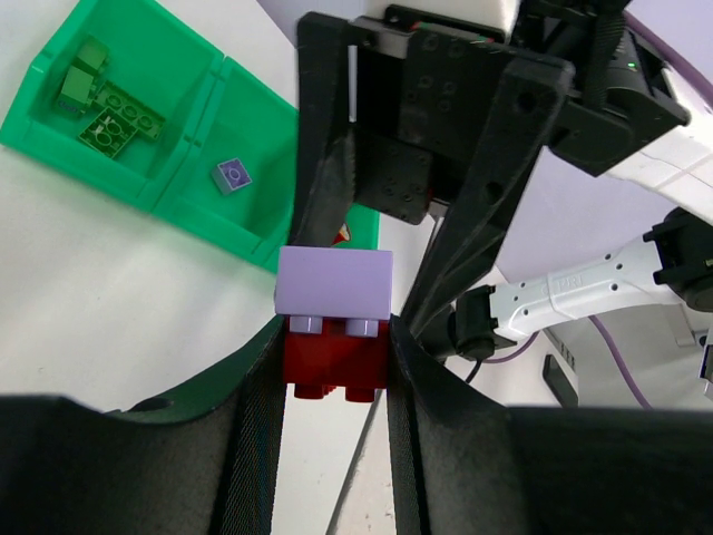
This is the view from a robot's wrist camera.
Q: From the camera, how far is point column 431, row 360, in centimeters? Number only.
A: 10.4
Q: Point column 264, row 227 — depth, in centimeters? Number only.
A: 46.8
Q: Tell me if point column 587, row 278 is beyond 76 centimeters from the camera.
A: No.
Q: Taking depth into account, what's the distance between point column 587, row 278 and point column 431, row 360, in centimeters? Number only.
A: 42.9
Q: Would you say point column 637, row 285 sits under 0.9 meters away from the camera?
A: Yes.
